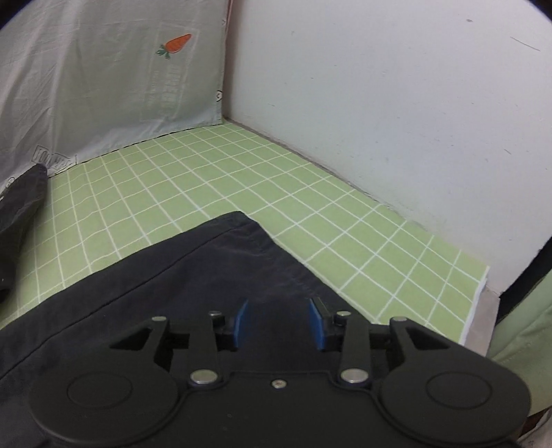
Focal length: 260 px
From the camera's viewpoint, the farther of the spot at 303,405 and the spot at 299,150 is the spot at 299,150.
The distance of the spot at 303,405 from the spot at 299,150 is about 44.2 cm.
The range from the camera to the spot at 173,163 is 37.8 cm.
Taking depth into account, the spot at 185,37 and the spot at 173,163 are 26.3 cm apart.
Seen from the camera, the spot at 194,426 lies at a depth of 3.8 cm.
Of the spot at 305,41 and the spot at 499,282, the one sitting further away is the spot at 305,41.
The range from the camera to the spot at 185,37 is 34.9 cm.
